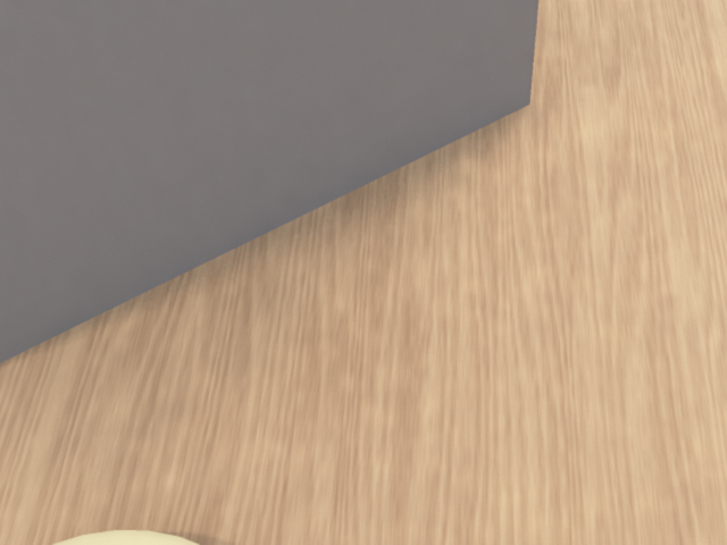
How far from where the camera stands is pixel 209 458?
52.0 cm

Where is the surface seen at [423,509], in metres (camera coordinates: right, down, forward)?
(0.030, 0.118, 0.494)

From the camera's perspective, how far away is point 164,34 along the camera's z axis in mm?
474

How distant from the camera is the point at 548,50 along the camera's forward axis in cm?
69.9

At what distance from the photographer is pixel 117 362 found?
561mm

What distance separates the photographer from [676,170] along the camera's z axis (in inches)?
24.45

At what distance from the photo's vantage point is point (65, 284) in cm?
55.1

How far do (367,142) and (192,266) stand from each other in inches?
5.10

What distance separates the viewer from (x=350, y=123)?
0.58m

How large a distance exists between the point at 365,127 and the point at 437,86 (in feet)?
0.17

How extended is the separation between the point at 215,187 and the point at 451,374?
0.554ft

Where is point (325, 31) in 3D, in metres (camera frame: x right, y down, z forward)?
(-0.020, -0.128, 0.526)

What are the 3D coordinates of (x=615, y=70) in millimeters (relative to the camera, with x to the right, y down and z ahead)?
(174, -139, 681)

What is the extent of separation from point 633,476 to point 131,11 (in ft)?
1.09

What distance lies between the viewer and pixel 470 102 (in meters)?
0.63

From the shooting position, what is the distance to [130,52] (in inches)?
18.55
